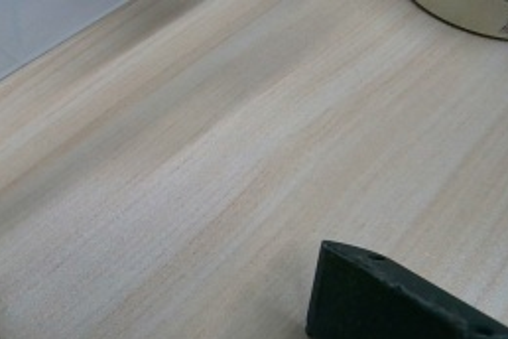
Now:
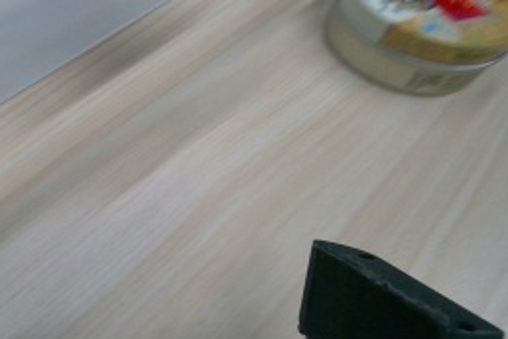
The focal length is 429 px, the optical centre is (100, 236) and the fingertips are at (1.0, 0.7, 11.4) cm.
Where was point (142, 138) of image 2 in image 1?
[195, 94]
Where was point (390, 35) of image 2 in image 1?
out of view
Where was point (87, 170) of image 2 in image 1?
[133, 129]
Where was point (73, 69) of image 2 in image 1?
[115, 21]
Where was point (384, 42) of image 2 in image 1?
out of view
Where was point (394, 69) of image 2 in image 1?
[486, 12]
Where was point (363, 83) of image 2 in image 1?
[448, 29]
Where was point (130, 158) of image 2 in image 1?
[182, 116]
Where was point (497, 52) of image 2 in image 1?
out of view
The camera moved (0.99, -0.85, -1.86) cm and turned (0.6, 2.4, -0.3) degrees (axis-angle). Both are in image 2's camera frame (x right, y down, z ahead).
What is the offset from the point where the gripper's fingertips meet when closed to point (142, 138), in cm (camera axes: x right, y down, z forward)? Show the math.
Same point in image 1: (195, 94)
Lens distortion: small
Corrected for the turn = (195, 94) rotated by (-0.6, -2.4, 0.3) degrees = (177, 101)
Shift in y = 101 − 138 = -37 px
Pixels from centre = 101 − 236 = -135 px
Depth = (focal length × move down − pixels from centre × move ahead) / shift = (429 × (-0.85) − (-135) × (-1.86)) / (-37) = (-364.65 − 251.1) / (-37) = -615.75 / (-37) = 16.6 cm
Right of the camera = (x − centre x) × depth / focal length = (142 − 100) × 16.6 / 429 = 1.6 cm
Down from the camera = (y − centre y) × depth / focal length = (138 − 236) × 16.6 / 429 = -3.8 cm
From the fingertips = (right, down, depth) − fingertips = (1.6, -3.8, 16.6) − (1.0, 0.7, 11.4) = (0.6, -4.5, 5.2) cm
Between the fingers? no
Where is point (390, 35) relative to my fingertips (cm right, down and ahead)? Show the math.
Same point in image 1: out of view, so can't triangulate
Depth by eye ≈ 16.3 cm
Right of the camera = (x − centre x) × depth / focal length = (390 − 100) × 16.3 / 429 = 11.0 cm
Down from the camera = (y − centre y) × depth / focal length = (35 − 236) × 16.3 / 429 = -7.6 cm
From the fingertips = (right, down, depth) − fingertips = (11.0, -7.6, 16.3) − (1.0, 0.7, 11.4) = (10.0, -8.3, 4.9) cm
Between the fingers? no
